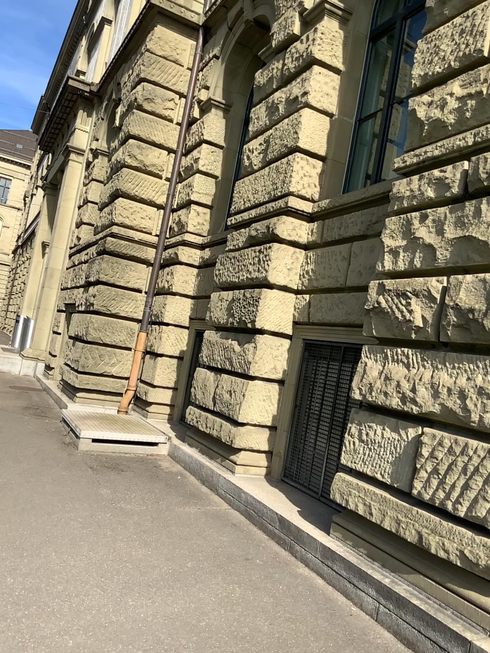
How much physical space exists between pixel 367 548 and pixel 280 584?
650mm

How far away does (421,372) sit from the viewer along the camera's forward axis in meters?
3.65

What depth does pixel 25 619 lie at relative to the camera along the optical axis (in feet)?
9.11

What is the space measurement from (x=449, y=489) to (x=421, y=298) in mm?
1287

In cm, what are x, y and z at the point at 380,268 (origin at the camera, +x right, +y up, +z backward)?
(106, 40, -422)

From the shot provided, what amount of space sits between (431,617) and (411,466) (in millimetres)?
862

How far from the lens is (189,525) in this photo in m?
4.47

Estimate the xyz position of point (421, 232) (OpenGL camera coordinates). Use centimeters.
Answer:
(128, 63, -394)

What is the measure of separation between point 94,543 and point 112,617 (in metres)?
0.94

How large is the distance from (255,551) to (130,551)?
0.99 metres

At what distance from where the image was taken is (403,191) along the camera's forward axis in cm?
419

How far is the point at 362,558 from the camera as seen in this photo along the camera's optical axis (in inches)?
148

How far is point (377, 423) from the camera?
396 centimetres

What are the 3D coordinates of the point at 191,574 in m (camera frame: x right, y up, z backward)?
(-0.35, -1.70, -3.63)

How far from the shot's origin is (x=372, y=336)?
419cm

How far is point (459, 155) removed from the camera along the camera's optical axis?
377 cm

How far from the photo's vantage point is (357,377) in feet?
13.8
